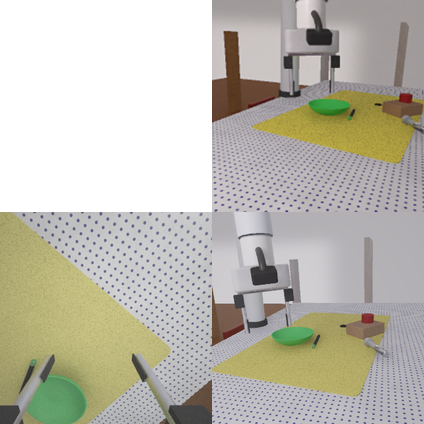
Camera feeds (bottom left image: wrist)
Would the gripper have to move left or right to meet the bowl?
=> left
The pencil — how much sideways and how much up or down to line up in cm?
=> left: 13.1 centimeters / down: 9.9 centimeters
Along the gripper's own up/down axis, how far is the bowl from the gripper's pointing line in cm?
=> down: 17.8 centimeters
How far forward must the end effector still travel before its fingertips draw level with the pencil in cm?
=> 8.5 centimeters
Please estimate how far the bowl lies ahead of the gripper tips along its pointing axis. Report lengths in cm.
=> 8.7 centimeters
